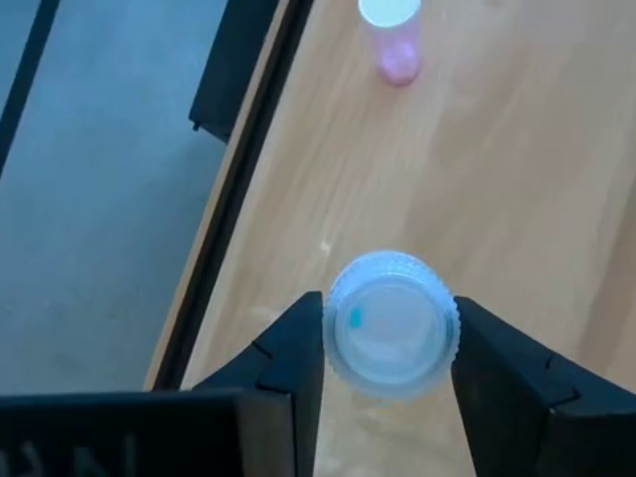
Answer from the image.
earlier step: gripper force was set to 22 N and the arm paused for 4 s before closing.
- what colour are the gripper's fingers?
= black
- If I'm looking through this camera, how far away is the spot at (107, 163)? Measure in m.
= 1.389
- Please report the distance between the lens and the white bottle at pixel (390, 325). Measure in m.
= 0.095
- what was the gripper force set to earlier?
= the gripper force was set to 22 N.
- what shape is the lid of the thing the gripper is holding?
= it's round, like a disc with a ridged edge.
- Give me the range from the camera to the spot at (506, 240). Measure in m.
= 0.214
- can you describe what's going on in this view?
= a dark two-fingered gripper is holding a round, pale bluish-white lidded item over a light wooden surface. a small pinkish container with a white top is further up, and a bluish-grey floor shows past the edge on the left.
